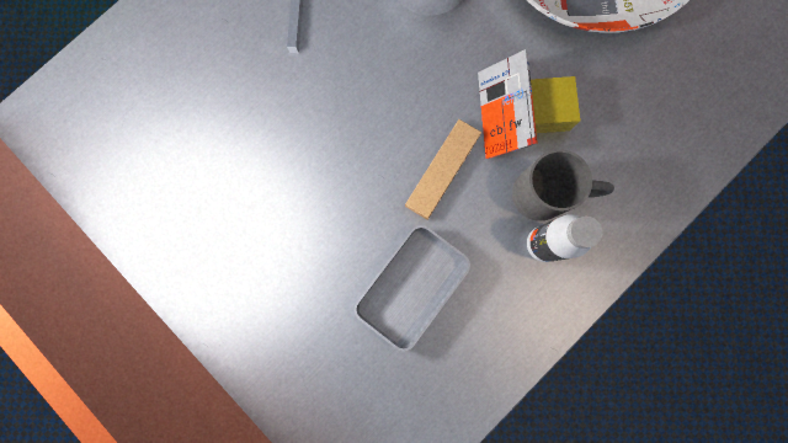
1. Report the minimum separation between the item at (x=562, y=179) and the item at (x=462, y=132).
0.068 metres
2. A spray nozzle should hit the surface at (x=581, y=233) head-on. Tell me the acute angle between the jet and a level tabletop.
90 deg
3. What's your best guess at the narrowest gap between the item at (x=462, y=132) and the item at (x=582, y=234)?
0.116 metres
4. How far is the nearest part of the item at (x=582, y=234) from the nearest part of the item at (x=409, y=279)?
0.078 metres
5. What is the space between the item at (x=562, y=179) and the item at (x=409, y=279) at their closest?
0.092 metres
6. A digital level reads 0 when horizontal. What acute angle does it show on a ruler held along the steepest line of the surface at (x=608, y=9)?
2 deg
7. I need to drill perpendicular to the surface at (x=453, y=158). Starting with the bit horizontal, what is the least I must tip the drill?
90 deg
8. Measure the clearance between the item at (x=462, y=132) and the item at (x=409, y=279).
0.012 metres
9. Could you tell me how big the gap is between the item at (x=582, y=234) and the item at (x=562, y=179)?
0.006 metres
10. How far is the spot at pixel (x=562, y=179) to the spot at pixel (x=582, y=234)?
0.153 metres
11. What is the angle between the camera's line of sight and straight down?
8 deg
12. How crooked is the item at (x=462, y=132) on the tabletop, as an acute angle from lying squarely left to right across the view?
58 deg
